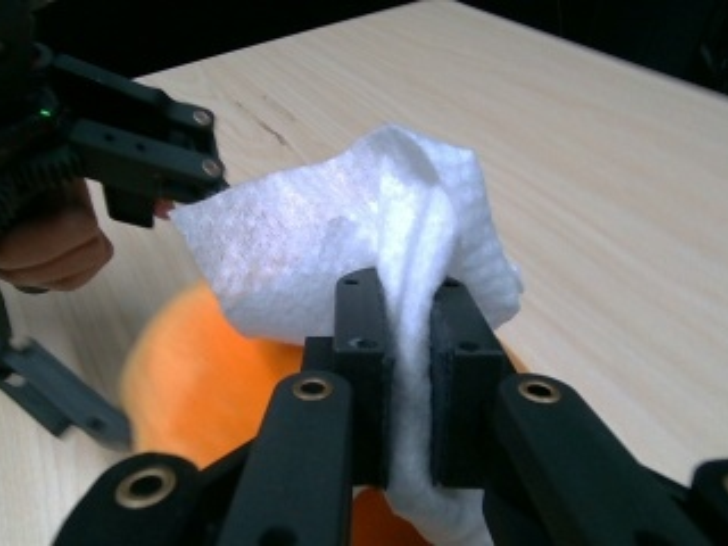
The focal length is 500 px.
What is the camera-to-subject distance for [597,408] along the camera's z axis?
0.222m

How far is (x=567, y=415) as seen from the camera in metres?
0.063

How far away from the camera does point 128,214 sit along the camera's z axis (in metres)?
0.203

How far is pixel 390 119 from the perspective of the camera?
0.406 m

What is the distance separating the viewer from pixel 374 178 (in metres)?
0.120

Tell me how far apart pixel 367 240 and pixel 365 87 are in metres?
0.378

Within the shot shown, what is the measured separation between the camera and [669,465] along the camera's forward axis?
203 mm

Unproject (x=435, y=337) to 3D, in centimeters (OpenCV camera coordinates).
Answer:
(1.2, 1.1, 8.6)

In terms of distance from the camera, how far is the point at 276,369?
0.411 ft

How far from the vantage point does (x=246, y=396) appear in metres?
0.118

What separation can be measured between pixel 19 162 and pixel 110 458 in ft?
0.410

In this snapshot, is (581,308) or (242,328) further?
(581,308)

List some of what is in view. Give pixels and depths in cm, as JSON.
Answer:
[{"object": "crumpled white tissue", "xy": [367, 240], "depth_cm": 11.0}]

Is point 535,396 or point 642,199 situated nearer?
point 535,396

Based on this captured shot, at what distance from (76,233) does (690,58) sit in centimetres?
169.7

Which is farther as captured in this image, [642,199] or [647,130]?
[647,130]

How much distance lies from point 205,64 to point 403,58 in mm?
201

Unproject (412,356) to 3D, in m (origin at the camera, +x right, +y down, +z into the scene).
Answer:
(0.008, 0.015, 0.087)
